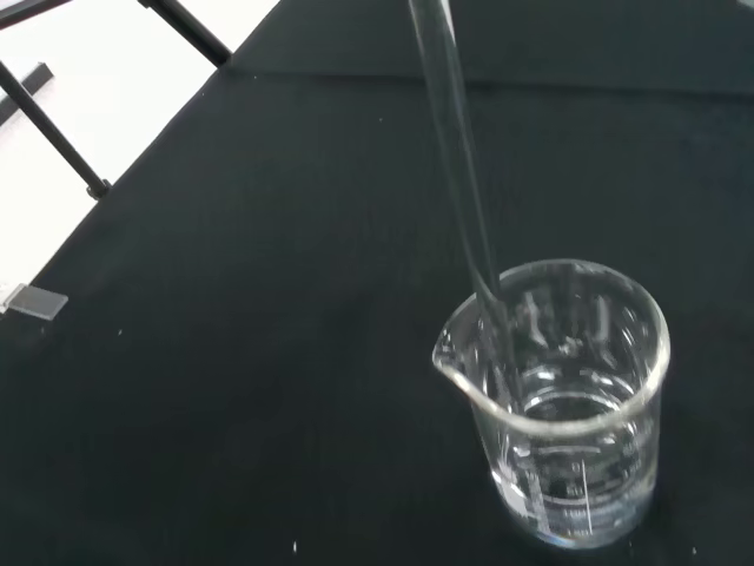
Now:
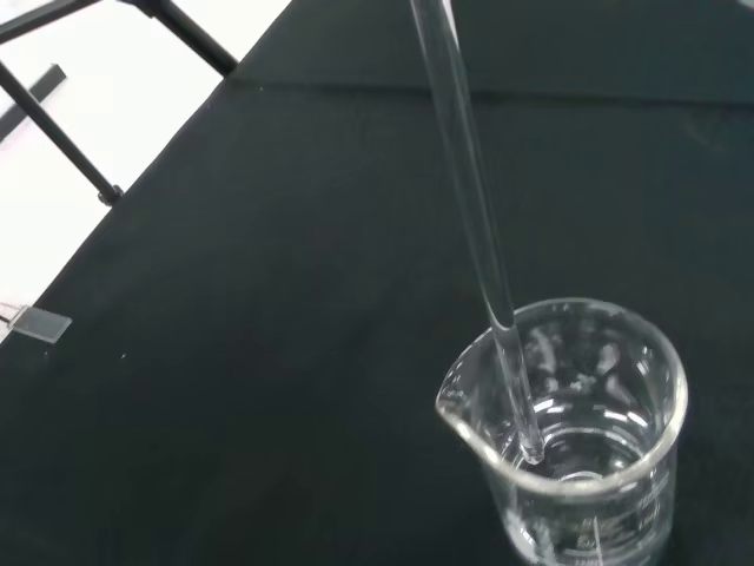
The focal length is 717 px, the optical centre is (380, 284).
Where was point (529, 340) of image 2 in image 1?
[519, 302]
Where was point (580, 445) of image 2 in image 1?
[567, 409]
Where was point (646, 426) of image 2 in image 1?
[630, 388]
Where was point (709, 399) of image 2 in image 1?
[690, 368]
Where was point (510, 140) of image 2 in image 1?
[500, 128]
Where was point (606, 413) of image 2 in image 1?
[592, 376]
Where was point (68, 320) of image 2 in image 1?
[65, 297]
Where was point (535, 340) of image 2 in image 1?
[525, 302]
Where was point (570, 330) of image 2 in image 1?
[559, 293]
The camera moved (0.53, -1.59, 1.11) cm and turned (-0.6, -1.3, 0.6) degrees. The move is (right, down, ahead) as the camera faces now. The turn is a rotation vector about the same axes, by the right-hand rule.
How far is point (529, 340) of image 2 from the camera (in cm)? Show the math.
Same point in image 1: (519, 302)
Lens distortion: small
Corrected for the turn = (519, 302) rotated by (0.6, 1.3, -0.6) degrees = (536, 293)
Parallax in y = 293 - 340 = -47 px
Pixels from centre = 293 - 284 = 9 px
Depth = (focal length * move down - pixels from centre * move ahead) / parallax = (717 * (-1.59) - 9 * 1.11) / (-47) = (-1140.03 - 9.99) / (-47) = -1150.02 / (-47) = 24.5 cm
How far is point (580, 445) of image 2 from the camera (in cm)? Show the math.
Same point in image 1: (567, 409)
Lens distortion: small
Corrected for the turn = (567, 409) rotated by (0.6, 1.3, -0.6) degrees = (585, 400)
Parallax in y = 400 - 445 = -45 px
Pixels from centre = 400 - 284 = 116 px
Depth = (focal length * move down - pixels from centre * move ahead) / parallax = (717 * (-1.59) - 116 * 1.11) / (-45) = (-1140.03 - 128.76) / (-45) = -1268.79 / (-45) = 28.2 cm
